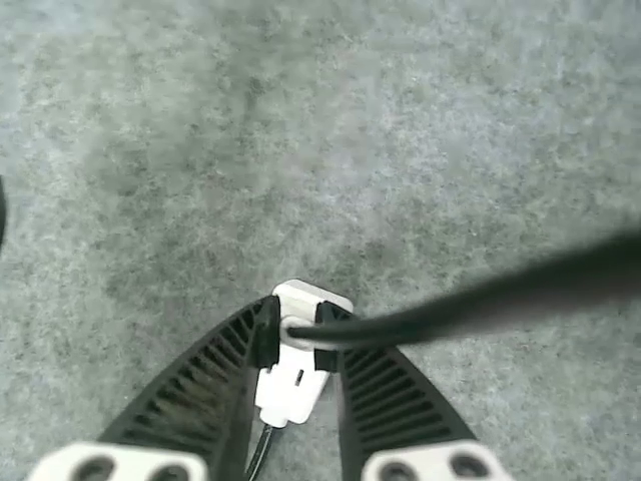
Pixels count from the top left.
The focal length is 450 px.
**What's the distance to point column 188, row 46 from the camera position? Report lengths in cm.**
Approx. 19.9 cm.

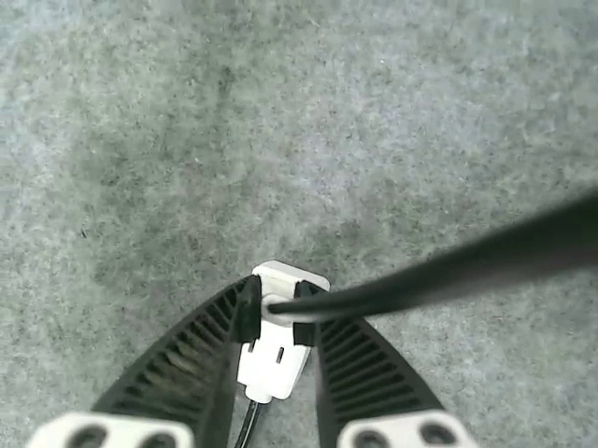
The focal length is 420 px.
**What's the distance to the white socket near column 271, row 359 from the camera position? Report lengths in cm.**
Approx. 16.4 cm.

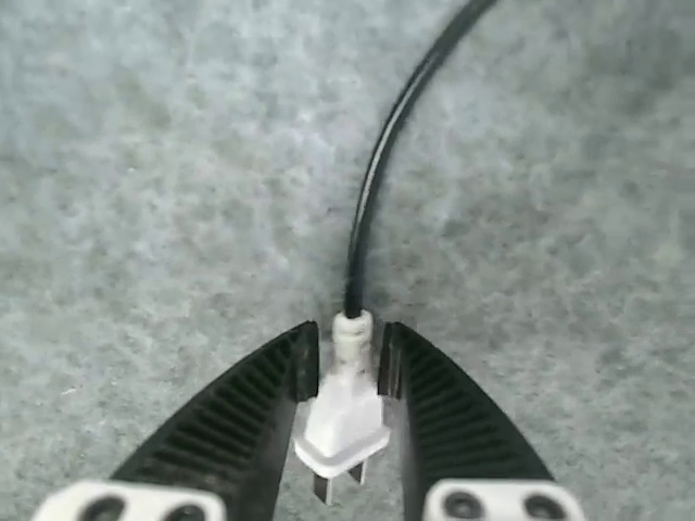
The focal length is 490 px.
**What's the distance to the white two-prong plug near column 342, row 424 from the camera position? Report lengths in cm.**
Approx. 12.1 cm.

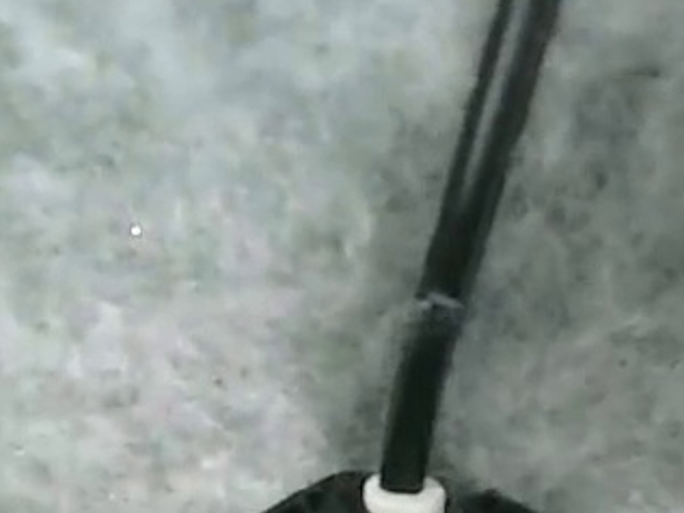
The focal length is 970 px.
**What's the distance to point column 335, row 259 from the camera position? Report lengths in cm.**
Approx. 10.5 cm.

